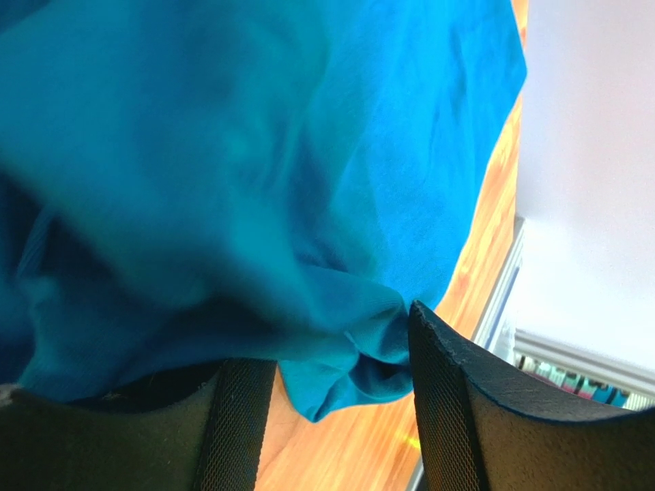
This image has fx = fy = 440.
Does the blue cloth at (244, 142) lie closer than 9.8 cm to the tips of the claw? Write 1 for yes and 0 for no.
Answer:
1
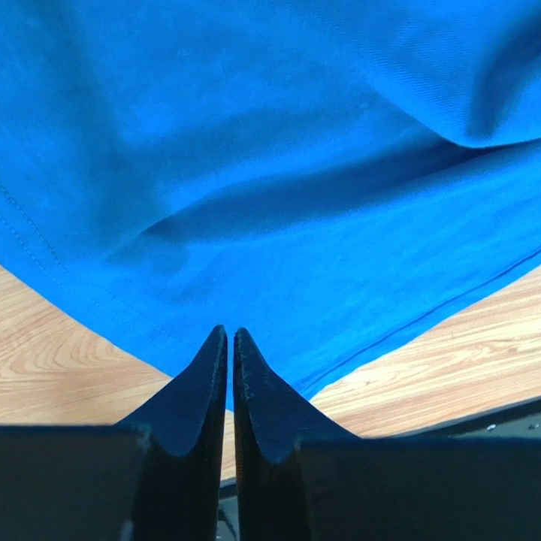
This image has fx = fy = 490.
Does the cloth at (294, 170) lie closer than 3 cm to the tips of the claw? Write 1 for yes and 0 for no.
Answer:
0
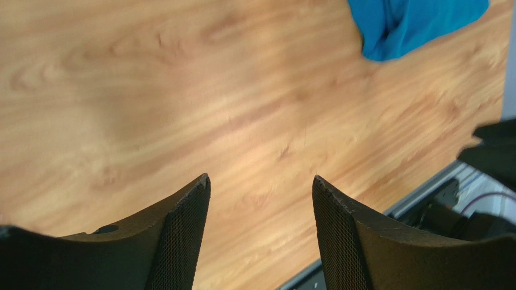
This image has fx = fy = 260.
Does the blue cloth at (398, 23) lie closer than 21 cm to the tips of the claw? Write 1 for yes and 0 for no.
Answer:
0
